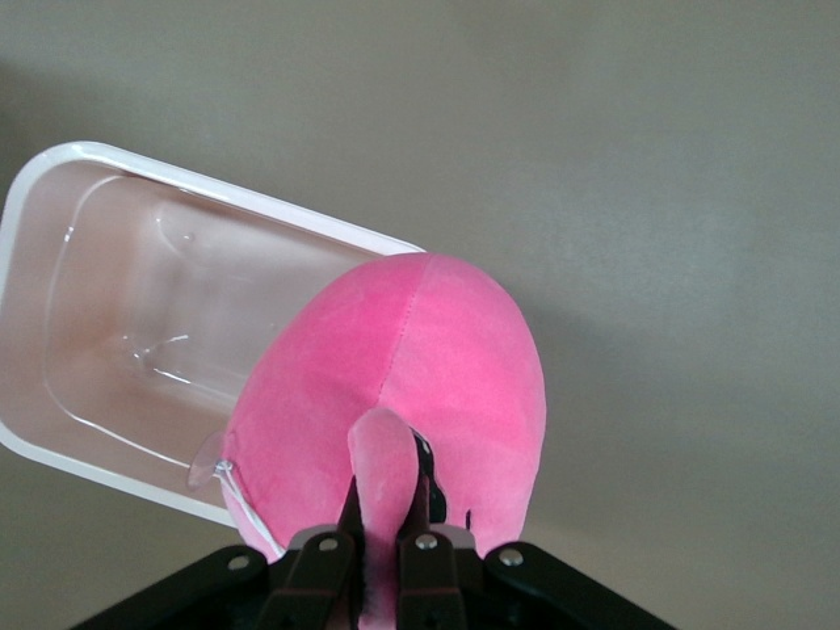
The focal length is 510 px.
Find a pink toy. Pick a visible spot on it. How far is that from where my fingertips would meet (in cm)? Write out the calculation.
Where the fingertips would meet: at (389, 502), depth ≈ 16.4 cm
Pink toy: at (412, 341), depth ≈ 20.1 cm
Forward = object depth − fingertip depth = 20.1 − 16.4 = 3.7 cm
Right of the fingertips ≈ 0.7 cm
Down from the fingertips ≈ -5.0 cm
Distance = √(forward² + right² + down²) = √(3.7² + 0.7² + (-5.0)²) = 6.3 cm
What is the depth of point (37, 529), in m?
0.54
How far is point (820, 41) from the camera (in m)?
0.45
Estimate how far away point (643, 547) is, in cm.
52.3
